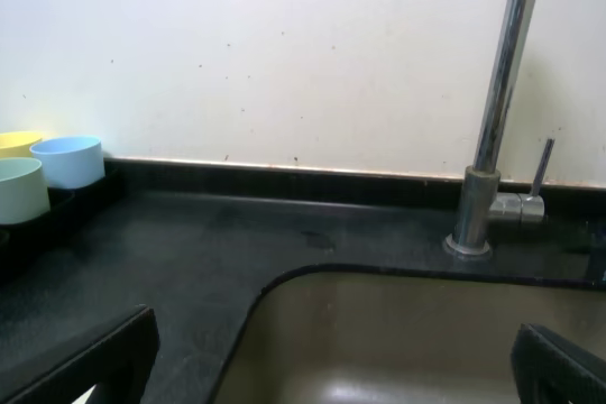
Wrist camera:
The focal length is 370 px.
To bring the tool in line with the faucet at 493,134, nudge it right.
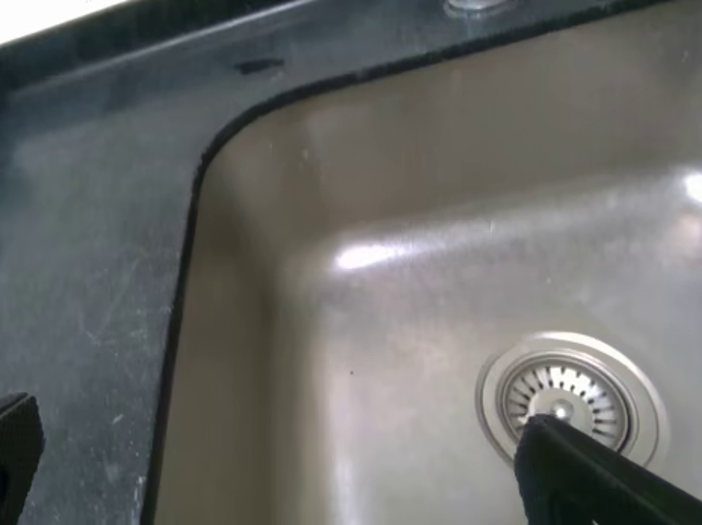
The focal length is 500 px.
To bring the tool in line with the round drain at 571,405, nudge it right.
